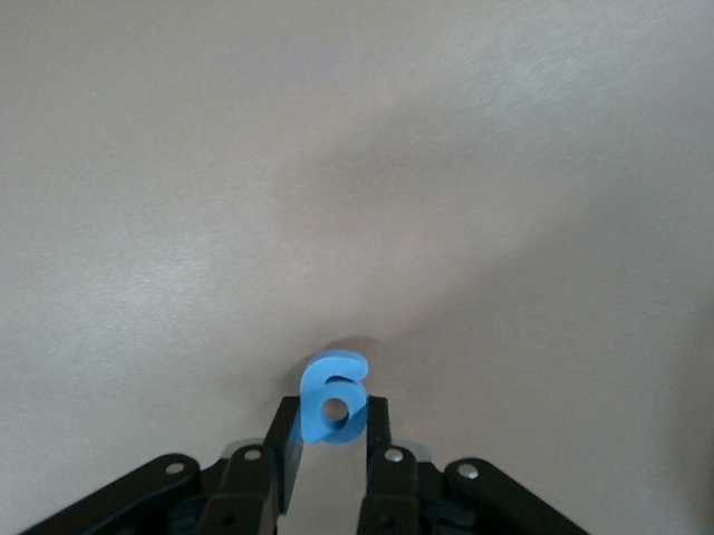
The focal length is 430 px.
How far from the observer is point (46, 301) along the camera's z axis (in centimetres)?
16.3

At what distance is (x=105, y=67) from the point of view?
0.503 feet

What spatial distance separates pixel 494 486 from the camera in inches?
4.10

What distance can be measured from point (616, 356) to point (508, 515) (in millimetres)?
103

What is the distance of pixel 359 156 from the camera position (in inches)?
6.23

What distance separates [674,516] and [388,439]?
0.14 m

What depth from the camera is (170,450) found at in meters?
0.17

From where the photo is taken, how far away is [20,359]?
16.6 centimetres

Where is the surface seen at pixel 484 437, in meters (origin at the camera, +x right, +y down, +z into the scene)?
(0.050, 0.066, 0.172)

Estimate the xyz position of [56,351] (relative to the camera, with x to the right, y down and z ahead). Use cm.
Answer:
(-11.8, 3.1, 16.6)

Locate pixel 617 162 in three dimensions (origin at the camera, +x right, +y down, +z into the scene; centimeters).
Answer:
(9.6, -4.1, 16.0)

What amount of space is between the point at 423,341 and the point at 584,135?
3.83 inches

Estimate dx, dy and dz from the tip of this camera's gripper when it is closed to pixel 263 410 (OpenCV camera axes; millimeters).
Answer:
(-28, -8, 5)

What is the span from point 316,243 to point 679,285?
0.463 feet

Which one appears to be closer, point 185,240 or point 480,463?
point 480,463

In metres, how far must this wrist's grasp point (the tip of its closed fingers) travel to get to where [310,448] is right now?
0.01

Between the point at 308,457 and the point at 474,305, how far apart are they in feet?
0.29

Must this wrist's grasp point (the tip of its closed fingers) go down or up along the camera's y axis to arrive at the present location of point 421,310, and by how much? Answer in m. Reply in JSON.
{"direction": "up", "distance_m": 0.048}

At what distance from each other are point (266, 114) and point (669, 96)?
14.8cm

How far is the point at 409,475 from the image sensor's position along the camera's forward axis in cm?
11.1

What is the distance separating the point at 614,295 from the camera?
16.6cm

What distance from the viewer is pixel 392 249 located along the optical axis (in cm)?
16.3

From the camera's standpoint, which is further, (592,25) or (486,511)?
(592,25)

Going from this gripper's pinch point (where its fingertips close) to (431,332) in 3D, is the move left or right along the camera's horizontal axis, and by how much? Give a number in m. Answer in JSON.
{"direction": "right", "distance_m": 0.038}
